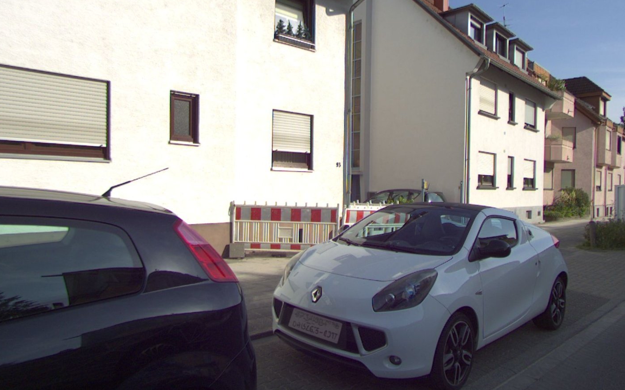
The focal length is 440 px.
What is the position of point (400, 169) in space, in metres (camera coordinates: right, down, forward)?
(3.49, -0.98, 17.91)

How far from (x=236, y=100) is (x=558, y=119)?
1111 inches

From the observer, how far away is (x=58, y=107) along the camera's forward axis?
670 centimetres

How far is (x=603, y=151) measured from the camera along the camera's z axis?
31.3 metres

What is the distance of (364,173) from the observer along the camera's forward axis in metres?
18.7

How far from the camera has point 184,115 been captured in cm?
817

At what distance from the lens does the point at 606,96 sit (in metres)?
36.3

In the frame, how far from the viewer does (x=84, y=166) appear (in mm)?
7299

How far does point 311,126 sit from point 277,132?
1043 millimetres

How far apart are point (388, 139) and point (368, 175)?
5.56 ft

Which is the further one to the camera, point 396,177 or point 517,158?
point 517,158

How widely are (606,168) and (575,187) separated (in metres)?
5.98

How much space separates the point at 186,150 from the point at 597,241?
12.3 metres

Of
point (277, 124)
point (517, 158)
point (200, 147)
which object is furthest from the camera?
point (517, 158)

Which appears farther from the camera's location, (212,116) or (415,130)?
(415,130)

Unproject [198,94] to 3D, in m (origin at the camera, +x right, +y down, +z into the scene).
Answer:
(-2.17, -1.84, 8.23)

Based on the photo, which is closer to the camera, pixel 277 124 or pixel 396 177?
pixel 277 124

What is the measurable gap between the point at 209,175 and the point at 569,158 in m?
26.1

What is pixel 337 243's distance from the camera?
14.0ft

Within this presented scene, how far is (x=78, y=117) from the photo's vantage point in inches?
271

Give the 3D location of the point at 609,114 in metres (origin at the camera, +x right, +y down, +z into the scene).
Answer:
(23.62, -6.20, 36.52)

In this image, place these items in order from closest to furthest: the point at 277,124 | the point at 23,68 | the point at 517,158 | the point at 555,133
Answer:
the point at 23,68
the point at 277,124
the point at 517,158
the point at 555,133

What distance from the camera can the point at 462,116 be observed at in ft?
52.6
